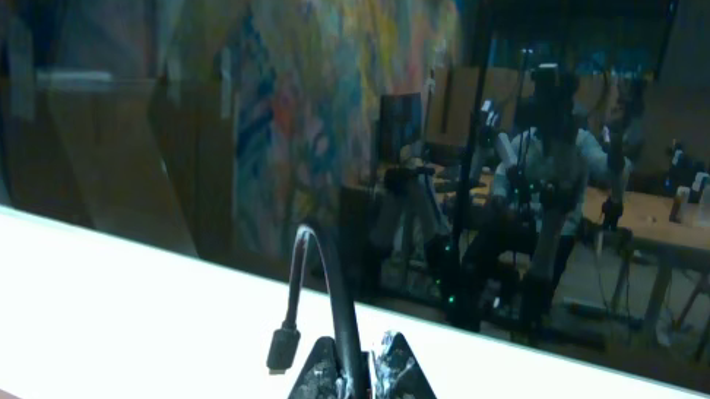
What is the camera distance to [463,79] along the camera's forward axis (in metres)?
0.542

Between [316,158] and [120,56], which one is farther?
[120,56]

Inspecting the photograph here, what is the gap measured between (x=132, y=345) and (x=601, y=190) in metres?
0.732

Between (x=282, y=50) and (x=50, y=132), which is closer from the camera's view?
(x=282, y=50)

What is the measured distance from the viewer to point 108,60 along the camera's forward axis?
28.01 inches

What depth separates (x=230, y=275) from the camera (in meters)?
0.694

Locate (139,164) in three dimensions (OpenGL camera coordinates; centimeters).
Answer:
(-33.7, 5.5, -73.6)

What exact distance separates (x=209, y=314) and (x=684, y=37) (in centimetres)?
67.3

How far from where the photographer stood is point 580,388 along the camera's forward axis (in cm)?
53.5

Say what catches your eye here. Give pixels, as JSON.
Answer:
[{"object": "black cable", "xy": [330, 290]}]

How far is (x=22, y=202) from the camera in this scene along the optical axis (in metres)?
0.859

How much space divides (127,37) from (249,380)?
53.7 centimetres

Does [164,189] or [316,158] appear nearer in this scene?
[316,158]

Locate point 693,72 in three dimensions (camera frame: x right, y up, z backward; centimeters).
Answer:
(33.5, 12.6, -47.2)

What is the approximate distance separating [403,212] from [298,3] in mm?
290

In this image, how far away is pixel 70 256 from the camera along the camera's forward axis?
78.0 centimetres

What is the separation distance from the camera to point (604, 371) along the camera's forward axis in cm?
52.8

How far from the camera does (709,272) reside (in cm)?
51.1
